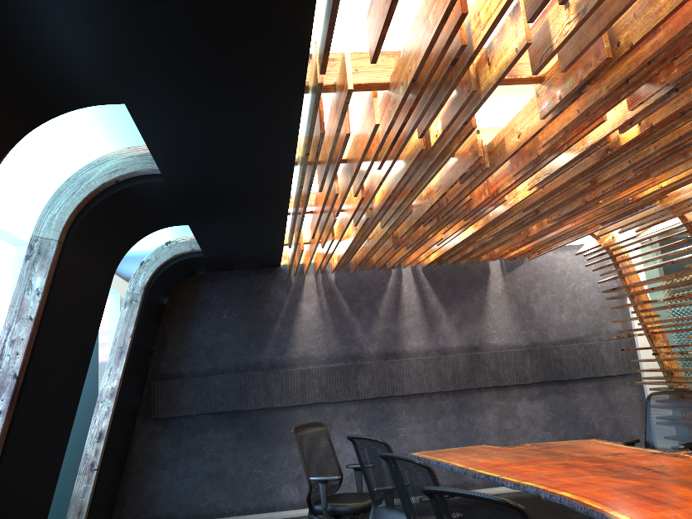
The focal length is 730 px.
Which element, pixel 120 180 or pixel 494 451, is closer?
pixel 120 180

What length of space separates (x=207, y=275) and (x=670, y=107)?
270 inches

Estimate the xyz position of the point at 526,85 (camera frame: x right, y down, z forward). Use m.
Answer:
(1.31, -1.26, 5.16)

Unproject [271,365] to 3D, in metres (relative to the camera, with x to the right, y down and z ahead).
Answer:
(-0.96, 1.34, 9.60)

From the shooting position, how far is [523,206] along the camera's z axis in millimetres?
6324

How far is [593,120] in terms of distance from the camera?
13.1ft

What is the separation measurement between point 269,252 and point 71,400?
297 centimetres

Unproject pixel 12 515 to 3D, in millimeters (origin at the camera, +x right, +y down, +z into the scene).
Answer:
(-2202, 1672, 5046)

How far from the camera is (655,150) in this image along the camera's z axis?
4.78 metres

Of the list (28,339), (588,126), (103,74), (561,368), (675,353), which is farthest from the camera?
(561,368)

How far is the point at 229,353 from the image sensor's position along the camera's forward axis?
957 centimetres

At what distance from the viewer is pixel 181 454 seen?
9.34 m

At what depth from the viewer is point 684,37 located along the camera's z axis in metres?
2.96

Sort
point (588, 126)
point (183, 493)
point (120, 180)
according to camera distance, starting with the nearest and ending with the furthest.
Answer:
point (588, 126)
point (120, 180)
point (183, 493)

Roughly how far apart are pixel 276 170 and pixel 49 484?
3.06m

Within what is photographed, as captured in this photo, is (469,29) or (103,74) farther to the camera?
(103,74)

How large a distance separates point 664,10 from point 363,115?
70.6 inches

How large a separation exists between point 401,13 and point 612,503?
306 cm

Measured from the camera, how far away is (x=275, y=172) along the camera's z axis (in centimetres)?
495

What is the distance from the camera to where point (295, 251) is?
7672mm

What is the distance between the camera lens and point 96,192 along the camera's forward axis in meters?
4.82

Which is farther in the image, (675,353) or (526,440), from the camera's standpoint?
(526,440)

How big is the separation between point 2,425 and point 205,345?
16.6 feet
